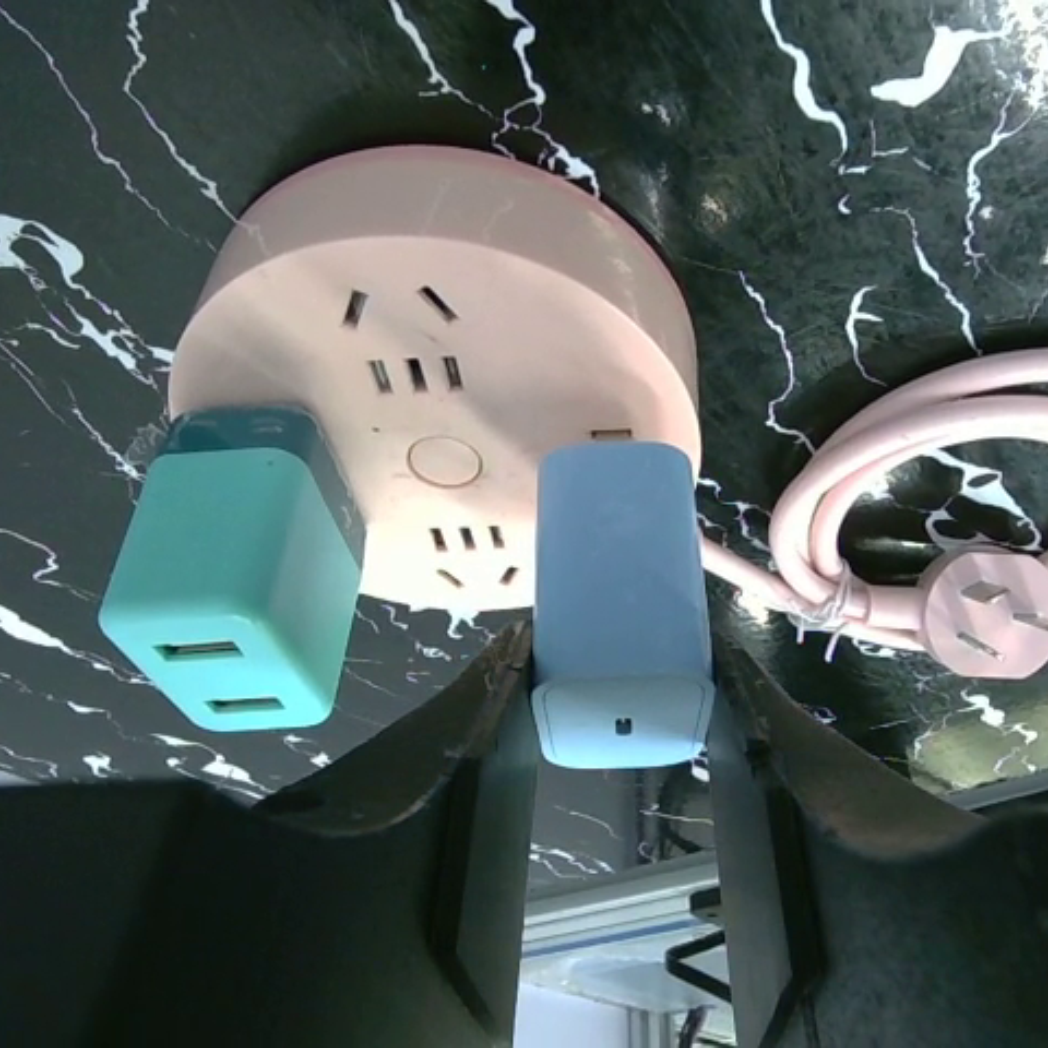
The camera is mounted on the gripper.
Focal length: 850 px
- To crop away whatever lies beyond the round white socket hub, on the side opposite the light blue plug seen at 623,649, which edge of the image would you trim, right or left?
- left
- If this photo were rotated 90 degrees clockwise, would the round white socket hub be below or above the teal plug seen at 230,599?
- below
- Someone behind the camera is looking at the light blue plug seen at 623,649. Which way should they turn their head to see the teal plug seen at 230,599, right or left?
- left
